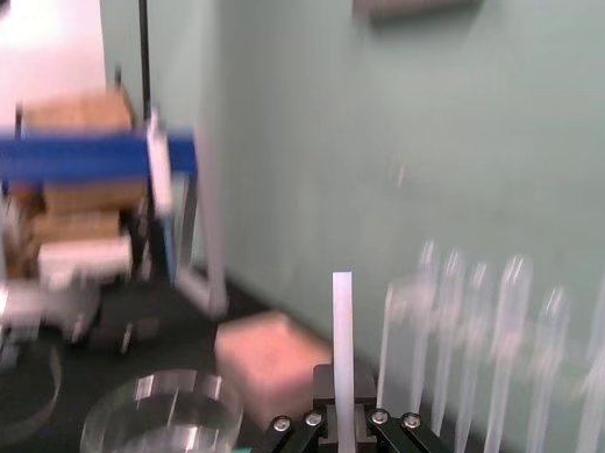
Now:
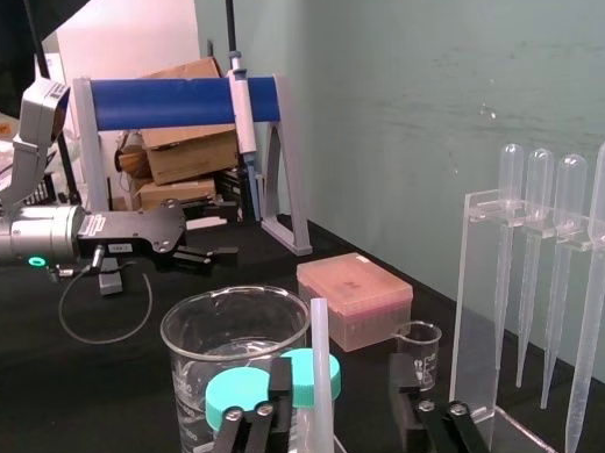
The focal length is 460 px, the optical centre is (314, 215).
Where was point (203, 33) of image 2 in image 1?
[110, 56]
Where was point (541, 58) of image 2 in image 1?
[443, 129]
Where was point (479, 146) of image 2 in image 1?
[388, 203]
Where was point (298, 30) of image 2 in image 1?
[213, 72]
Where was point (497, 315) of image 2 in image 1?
[413, 397]
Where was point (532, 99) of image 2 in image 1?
[435, 165]
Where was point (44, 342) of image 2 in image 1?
out of view
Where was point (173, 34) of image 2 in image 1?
[77, 57]
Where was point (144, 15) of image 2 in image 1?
[45, 35]
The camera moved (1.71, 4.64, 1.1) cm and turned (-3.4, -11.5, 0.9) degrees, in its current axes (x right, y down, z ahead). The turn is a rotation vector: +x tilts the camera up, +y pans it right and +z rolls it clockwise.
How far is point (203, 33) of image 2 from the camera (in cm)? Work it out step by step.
Match in image 1: (110, 56)
Lens distortion: small
Without the rotation = (110, 56) rotated by (3.4, 11.5, -0.9) degrees = (207, 39)
Disparity in y = 39 − 33 = 6 px, too small to triangulate
Depth ≈ 250.3 cm
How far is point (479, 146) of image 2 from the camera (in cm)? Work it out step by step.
Match in image 1: (388, 203)
Lens distortion: small
Without the rotation = (388, 203) rotated by (3.4, 11.5, -0.9) degrees = (487, 172)
Disparity in y = 172 − 146 = 26 px
Pixels from centre = 172 − 215 = -43 px
Depth = (focal length × move down − pixels from centre × move ahead) ÷ disparity = (460 × 4.64 − (-43) × 1.1) ÷ 26 = (2134.4 − (-47.3)) ÷ 26 = 2181.7 ÷ 26 = 83.9 cm
